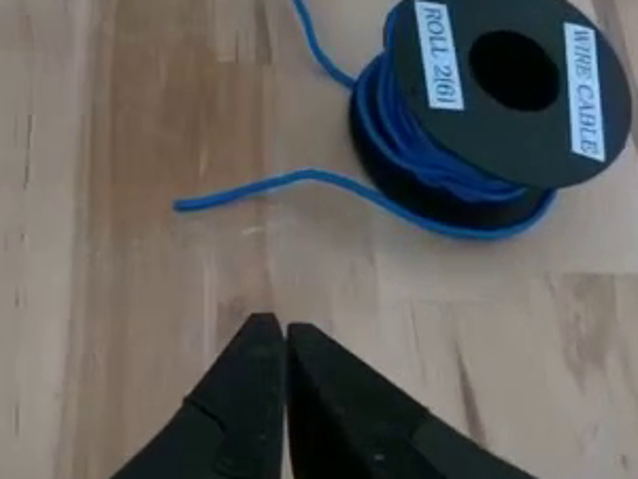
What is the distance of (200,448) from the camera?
64mm

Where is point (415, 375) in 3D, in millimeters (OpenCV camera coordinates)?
(24, 35, 183)

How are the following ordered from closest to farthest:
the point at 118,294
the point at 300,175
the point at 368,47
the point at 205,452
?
the point at 205,452 < the point at 118,294 < the point at 300,175 < the point at 368,47

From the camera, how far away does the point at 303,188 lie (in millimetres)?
198

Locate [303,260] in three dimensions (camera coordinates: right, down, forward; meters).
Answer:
(-0.005, 0.006, 0.189)

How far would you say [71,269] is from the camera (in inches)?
6.78

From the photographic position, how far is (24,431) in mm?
154

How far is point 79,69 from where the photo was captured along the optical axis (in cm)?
19.7

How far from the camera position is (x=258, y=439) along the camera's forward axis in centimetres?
6.7

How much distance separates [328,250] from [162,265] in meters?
0.046

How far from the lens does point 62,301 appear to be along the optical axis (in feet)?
0.552

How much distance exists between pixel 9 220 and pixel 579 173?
14.5 centimetres

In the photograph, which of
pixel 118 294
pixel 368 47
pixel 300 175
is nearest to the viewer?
pixel 118 294

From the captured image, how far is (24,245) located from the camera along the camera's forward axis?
172 mm

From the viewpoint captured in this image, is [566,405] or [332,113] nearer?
[566,405]

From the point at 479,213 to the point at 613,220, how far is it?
1.89 inches

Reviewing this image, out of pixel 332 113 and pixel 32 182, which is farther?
pixel 332 113

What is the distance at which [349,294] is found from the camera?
188 millimetres

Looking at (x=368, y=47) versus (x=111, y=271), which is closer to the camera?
(x=111, y=271)

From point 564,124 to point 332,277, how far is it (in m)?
0.070

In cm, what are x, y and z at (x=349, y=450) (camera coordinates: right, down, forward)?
(0.3, 2.2, 7.2)

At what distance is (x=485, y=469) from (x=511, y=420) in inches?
4.97

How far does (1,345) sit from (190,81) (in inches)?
3.71
